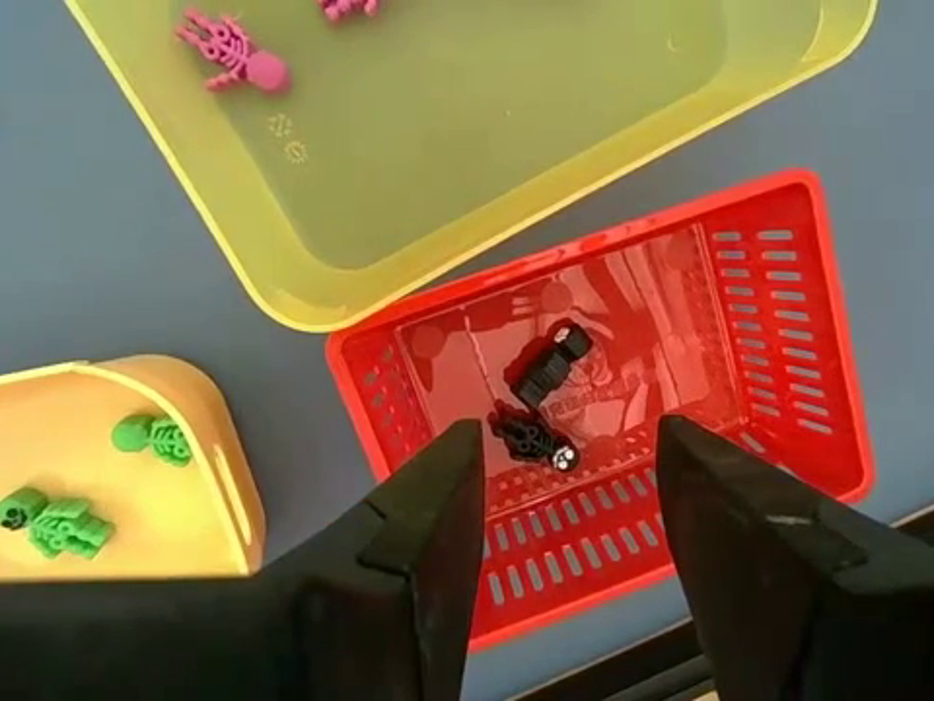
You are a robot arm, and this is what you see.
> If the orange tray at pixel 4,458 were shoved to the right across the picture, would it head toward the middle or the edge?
the middle
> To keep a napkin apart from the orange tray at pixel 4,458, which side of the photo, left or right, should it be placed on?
right
